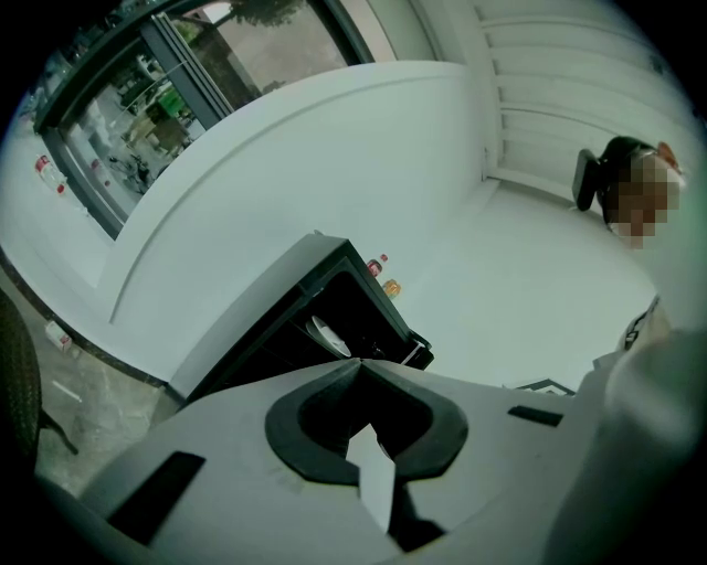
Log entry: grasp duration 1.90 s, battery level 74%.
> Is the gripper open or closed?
I can't tell for sure from this view whether the gripper is open or closed.
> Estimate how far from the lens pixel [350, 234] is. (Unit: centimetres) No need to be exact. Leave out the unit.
66
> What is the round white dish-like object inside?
It is inside the black open-fronted cabinet or box.
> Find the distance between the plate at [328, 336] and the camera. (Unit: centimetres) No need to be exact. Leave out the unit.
41
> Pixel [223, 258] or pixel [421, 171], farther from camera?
pixel [421, 171]
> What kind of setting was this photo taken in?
A white-walled room with windows
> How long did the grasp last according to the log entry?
The grasp lasted 1.90 s.
